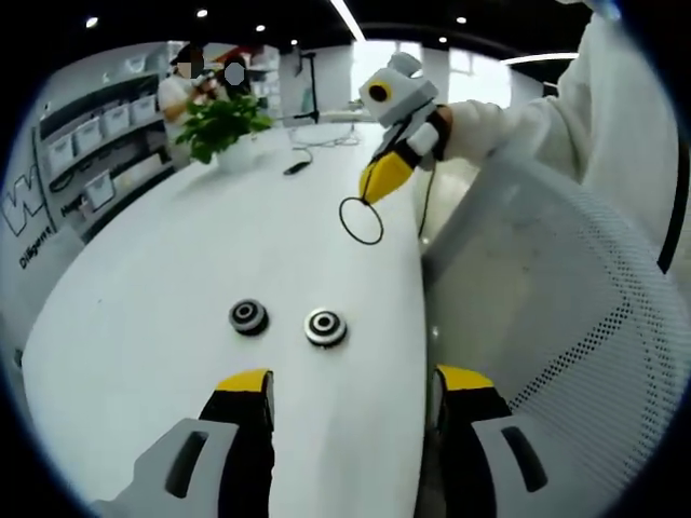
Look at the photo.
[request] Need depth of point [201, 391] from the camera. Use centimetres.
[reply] It's roughly 17.2 cm from the lens.
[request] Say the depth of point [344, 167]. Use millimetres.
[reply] Roughly 638 mm from the viewpoint.
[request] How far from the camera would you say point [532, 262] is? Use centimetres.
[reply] 16.5 cm.
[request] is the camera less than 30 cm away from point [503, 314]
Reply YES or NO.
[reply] YES
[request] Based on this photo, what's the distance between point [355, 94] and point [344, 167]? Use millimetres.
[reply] 4937 mm or so.
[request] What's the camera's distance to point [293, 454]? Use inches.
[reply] It's roughly 5.4 in from the lens.
